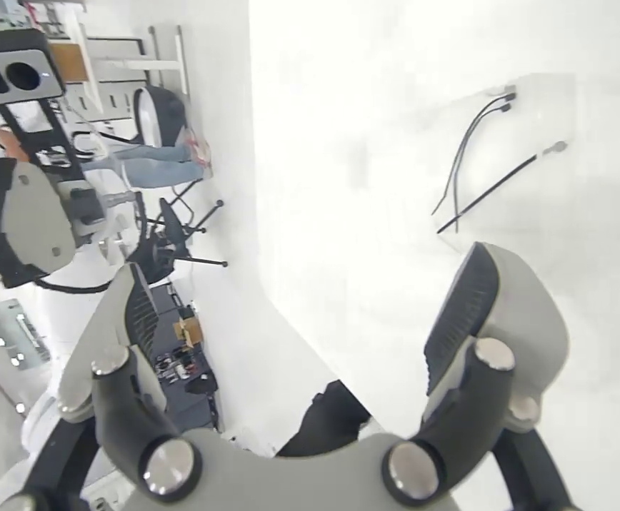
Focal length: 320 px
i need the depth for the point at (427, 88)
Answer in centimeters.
22.1 cm
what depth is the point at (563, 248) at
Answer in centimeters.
19.0 cm
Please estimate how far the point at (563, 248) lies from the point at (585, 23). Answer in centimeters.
11.3 cm
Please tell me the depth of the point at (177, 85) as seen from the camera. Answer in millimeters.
2446 mm
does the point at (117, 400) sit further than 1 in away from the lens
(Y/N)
Y
